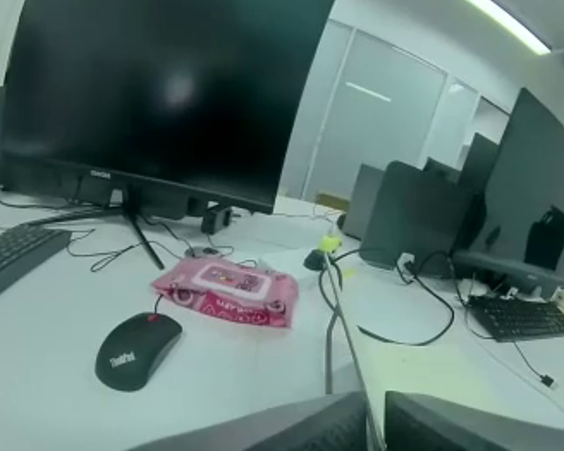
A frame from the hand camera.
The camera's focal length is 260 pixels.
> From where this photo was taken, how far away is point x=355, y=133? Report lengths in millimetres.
2918 millimetres
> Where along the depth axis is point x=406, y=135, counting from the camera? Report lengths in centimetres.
289 centimetres
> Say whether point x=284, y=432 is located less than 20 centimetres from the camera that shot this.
Yes
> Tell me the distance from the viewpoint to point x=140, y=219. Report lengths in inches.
23 inches
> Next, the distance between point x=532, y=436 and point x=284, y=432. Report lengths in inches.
3 inches
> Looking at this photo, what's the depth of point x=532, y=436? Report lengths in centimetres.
3 centimetres
